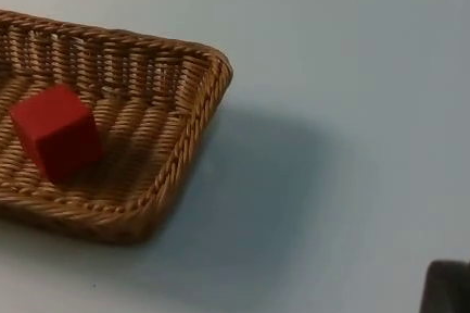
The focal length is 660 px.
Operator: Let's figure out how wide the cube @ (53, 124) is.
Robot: 2.5 inches
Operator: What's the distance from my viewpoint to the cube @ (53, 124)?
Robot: 20.1 inches
